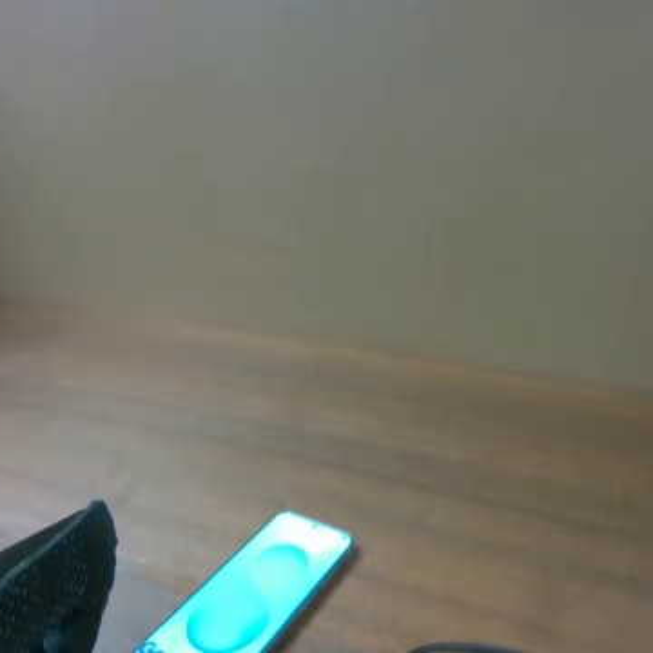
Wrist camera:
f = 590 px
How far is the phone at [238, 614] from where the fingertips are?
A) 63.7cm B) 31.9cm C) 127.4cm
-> B
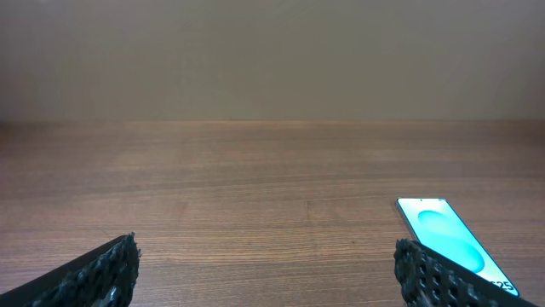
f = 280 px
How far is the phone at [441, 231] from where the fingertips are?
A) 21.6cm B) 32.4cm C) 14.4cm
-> B
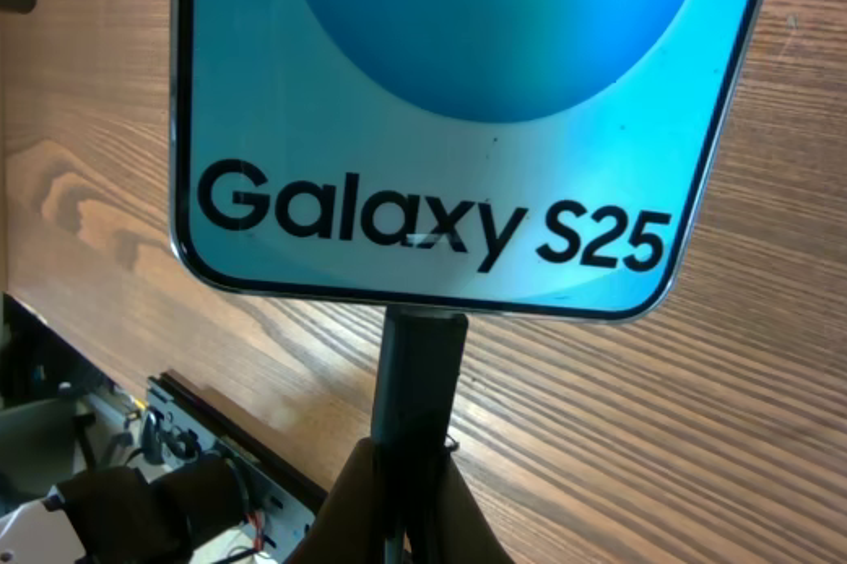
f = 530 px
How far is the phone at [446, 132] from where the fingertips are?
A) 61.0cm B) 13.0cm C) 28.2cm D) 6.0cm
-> D
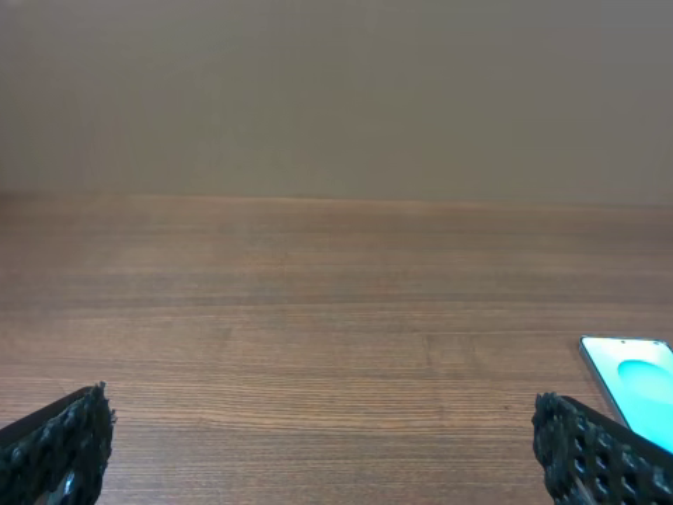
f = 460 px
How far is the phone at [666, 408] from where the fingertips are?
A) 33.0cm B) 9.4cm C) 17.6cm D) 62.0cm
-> A
